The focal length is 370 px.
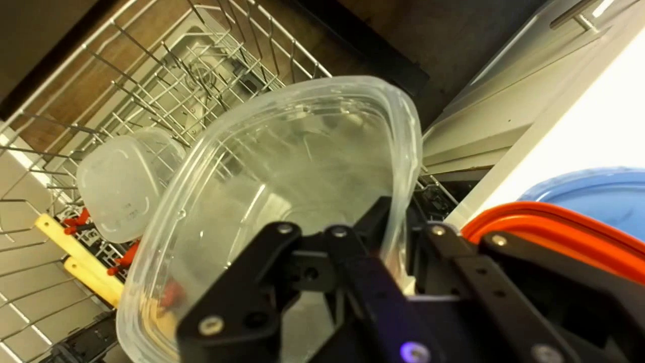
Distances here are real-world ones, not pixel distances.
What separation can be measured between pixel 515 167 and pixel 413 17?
1.131 meters

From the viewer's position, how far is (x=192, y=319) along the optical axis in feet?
0.287

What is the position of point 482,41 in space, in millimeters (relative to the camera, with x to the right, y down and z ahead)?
(523, -469, 1231)

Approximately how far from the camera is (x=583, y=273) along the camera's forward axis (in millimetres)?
104

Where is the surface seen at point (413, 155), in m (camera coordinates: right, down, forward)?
(0.039, -0.012, 0.162)

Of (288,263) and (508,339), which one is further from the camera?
(288,263)

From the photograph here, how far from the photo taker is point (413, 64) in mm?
1185

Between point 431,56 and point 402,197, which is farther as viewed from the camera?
point 431,56

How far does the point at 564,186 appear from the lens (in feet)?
0.829

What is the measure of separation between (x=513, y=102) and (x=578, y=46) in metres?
0.093

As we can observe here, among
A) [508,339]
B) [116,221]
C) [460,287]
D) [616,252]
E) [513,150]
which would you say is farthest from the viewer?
[116,221]

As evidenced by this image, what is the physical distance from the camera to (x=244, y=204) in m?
0.226

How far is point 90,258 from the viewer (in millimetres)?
591

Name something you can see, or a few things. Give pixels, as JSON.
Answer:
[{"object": "container", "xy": [302, 161]}]

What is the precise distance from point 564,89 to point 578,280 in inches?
9.92

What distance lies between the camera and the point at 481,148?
504 mm

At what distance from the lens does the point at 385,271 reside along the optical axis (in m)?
0.099
